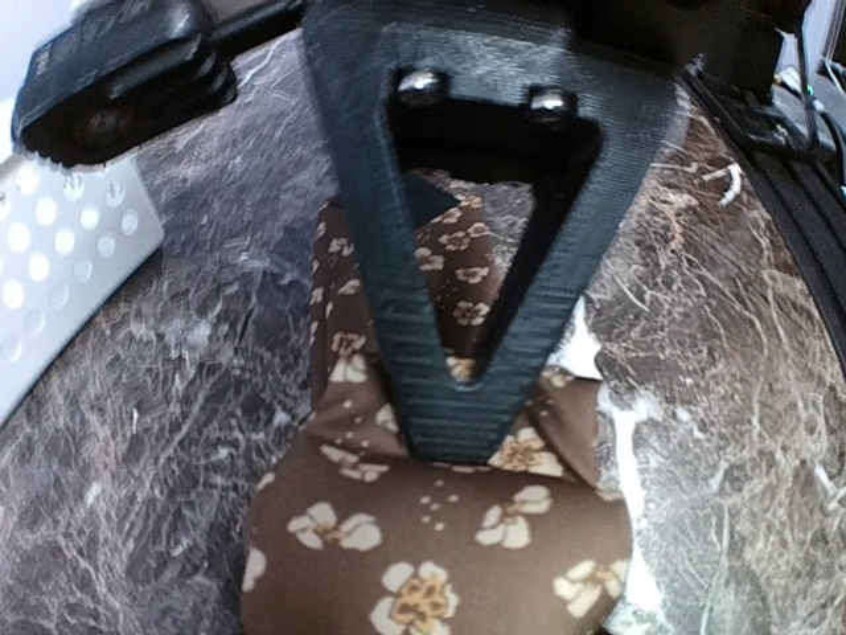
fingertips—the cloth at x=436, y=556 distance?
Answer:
0.037 meters.
